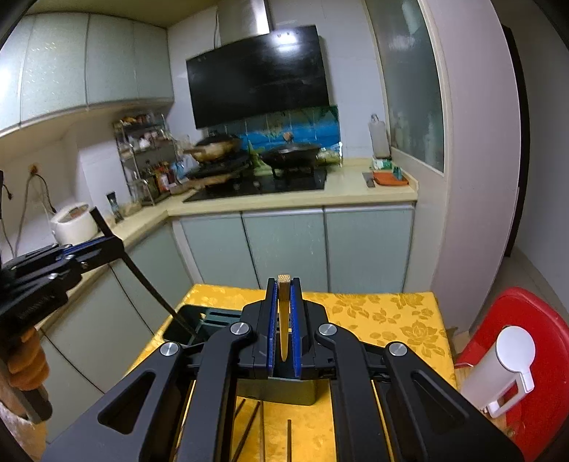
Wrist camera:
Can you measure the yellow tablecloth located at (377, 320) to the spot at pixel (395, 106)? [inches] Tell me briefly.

Approximately 41.3 inches.

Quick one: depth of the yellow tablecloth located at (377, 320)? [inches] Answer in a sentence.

It's about 16.7 inches away.

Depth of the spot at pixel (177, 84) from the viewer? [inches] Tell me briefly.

Around 49.3 inches.

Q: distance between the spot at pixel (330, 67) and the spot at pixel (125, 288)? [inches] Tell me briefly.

Roughly 62.2 inches in a straight line.

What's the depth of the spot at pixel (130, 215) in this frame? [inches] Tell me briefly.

About 43.8 inches.

